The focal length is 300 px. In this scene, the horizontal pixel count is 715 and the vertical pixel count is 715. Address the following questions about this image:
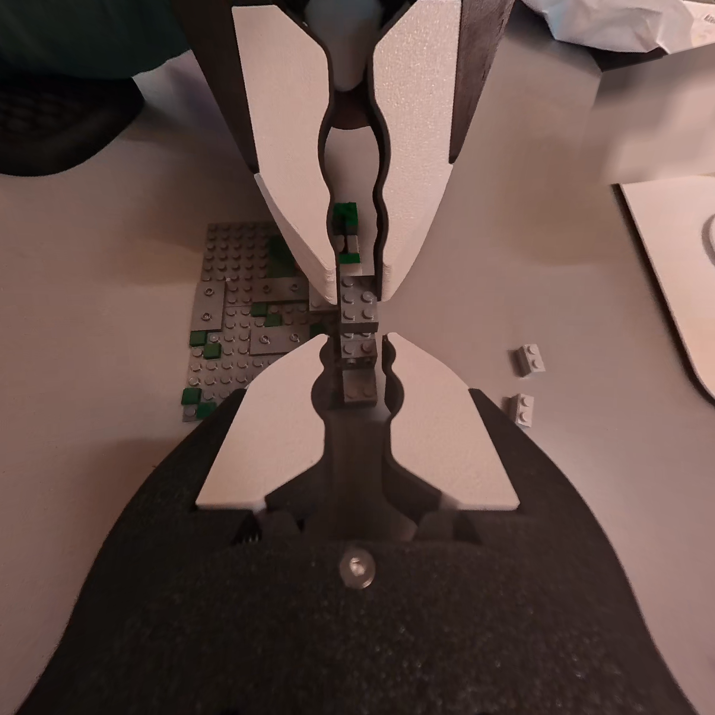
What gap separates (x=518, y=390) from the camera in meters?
0.164

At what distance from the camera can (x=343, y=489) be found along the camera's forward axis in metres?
0.142

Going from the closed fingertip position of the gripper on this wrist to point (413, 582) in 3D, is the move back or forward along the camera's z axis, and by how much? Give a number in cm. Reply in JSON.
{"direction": "back", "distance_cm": 9.6}

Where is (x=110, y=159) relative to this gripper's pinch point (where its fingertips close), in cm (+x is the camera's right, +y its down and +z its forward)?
(-18.1, -13.6, 7.5)

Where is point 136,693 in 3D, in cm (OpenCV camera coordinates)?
(-2.8, 4.2, 3.8)

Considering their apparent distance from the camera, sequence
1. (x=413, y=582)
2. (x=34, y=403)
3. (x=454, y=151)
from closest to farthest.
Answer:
(x=413, y=582), (x=454, y=151), (x=34, y=403)

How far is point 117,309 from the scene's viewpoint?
17.3 cm

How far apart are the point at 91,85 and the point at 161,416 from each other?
260mm

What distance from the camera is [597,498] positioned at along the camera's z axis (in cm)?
14.5

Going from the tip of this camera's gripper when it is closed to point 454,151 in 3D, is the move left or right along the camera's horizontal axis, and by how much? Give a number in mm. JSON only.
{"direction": "right", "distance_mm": 33}

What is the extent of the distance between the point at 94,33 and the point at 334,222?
18.3 cm

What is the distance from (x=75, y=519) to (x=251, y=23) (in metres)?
0.199

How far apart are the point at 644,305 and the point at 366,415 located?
0.618 ft

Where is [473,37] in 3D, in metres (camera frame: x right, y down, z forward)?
(0.035, -0.097, 0.091)

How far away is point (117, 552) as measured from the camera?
0.055 meters

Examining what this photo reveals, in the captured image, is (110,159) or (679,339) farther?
(110,159)

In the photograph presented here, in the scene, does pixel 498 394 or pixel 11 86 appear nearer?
pixel 498 394

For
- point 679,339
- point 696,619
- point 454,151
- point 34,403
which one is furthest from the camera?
point 679,339

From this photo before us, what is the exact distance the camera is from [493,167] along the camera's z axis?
0.231m

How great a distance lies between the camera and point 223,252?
0.189m

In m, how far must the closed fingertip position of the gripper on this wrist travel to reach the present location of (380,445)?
0.054

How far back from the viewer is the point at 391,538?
0.443ft

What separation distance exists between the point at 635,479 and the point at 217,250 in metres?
0.263

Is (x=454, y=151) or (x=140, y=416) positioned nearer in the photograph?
(x=454, y=151)

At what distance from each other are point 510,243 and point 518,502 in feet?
0.622

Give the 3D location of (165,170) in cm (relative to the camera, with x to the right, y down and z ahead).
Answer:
(-13.9, -13.5, 21.6)

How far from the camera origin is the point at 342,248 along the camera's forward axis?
19.0 centimetres
